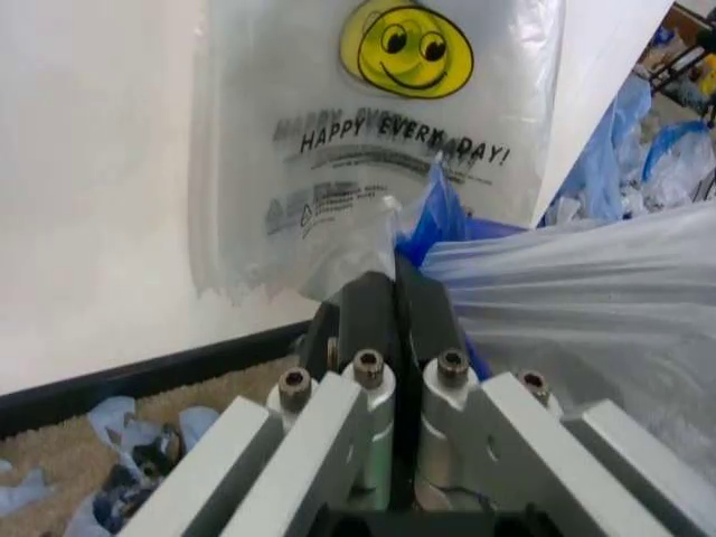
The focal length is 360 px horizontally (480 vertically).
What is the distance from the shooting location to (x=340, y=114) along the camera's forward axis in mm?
339

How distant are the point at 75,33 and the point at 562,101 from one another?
58.4 centimetres

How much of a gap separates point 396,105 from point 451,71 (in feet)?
0.184

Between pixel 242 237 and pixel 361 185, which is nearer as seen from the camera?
pixel 242 237

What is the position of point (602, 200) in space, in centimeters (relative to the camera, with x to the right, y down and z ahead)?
(55.0, -12.0, 80.4)

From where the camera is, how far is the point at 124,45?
253 millimetres

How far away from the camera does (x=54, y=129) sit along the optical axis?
26.2cm

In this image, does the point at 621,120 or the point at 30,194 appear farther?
the point at 621,120

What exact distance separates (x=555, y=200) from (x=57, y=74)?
0.905 m

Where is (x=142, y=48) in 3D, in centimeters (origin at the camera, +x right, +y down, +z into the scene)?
(-15.4, -12.1, 25.9)

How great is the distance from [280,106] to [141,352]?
11.64 inches

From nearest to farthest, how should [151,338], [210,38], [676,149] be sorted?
[210,38] → [151,338] → [676,149]

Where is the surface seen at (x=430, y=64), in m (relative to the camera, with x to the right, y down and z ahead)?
(0.069, -0.145, 0.337)

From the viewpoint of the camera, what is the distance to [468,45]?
32.7 cm

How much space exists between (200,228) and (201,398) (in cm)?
26.3

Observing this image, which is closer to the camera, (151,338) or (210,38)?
(210,38)

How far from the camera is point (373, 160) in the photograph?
39.0cm

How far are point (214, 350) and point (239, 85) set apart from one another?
0.316m

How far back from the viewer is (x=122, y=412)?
0.431m

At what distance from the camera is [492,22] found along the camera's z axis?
31.7 centimetres

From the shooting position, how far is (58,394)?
1.302 feet

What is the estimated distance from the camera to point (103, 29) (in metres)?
0.243

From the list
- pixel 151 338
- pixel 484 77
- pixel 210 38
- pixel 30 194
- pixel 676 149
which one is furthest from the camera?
pixel 676 149
